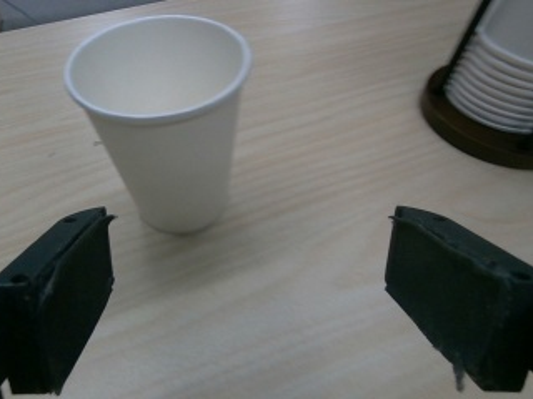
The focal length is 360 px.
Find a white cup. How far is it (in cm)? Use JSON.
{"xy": [155, 73], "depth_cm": 18.1}
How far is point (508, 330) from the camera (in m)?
0.06
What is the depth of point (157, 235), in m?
0.20
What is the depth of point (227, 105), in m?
0.14
